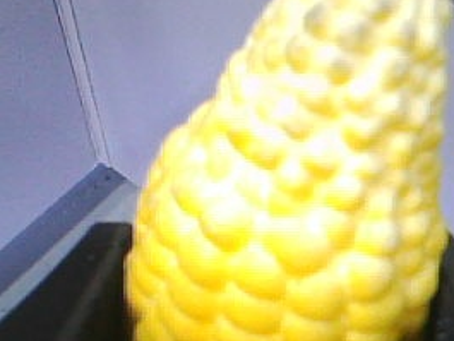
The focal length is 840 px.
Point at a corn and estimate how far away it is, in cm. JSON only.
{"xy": [293, 233], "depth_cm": 9.1}
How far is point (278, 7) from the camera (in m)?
0.096
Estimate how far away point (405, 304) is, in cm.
9.7
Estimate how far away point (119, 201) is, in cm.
146.1
